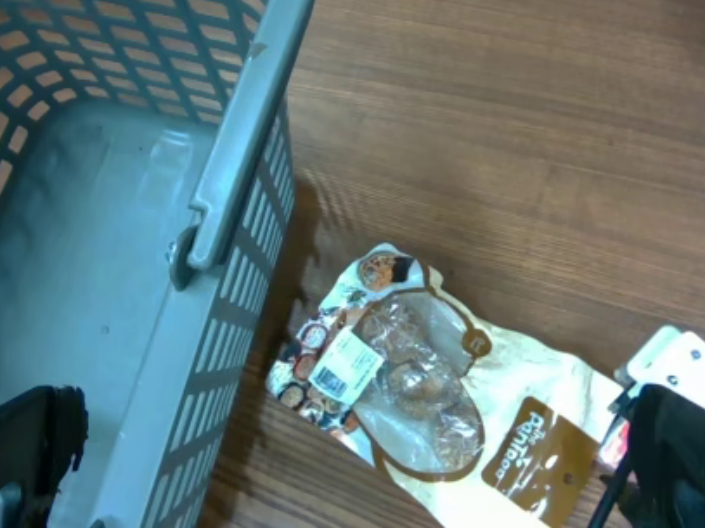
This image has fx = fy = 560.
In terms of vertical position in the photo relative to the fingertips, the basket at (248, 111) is further up.
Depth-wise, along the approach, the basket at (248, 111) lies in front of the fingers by 11.8 cm.
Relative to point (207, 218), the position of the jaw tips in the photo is lower.
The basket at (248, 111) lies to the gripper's left.
